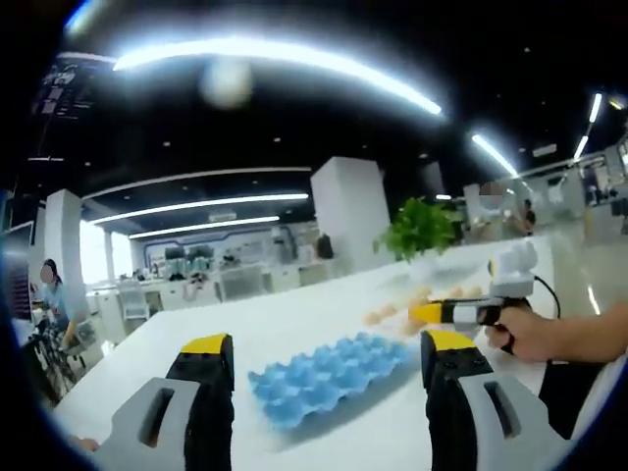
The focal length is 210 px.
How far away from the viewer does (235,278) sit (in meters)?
1.94

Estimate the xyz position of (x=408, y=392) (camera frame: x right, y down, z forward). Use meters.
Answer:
(0.116, 0.212, 0.212)

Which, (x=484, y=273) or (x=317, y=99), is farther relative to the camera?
(x=317, y=99)

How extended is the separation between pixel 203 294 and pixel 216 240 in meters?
2.86

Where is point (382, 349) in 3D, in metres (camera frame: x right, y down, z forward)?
(0.093, 0.179, 0.292)

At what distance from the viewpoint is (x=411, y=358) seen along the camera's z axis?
0.28 meters

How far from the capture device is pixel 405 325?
1.229ft

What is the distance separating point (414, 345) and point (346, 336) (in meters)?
0.20

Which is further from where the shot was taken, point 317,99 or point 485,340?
point 317,99

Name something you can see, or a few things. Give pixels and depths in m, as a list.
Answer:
- blue egg tray [329,376]: 0.241 m
- green potted plant [420,228]: 0.763 m
- long white table [294,324]: 0.586 m

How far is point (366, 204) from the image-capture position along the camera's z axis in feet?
12.38

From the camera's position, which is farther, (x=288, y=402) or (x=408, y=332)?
(x=408, y=332)

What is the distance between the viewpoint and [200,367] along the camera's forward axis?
0.221 feet

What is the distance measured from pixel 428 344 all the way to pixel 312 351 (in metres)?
0.36

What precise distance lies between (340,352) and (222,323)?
51.9 cm

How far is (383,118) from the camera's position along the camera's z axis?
114.74 inches

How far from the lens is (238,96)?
6.221 ft

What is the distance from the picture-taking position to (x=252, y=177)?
4083mm
